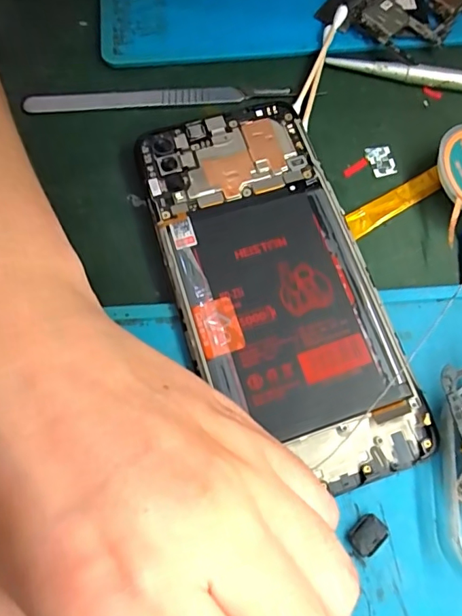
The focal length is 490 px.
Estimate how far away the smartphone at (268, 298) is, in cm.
19.0
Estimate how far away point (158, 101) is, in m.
0.225
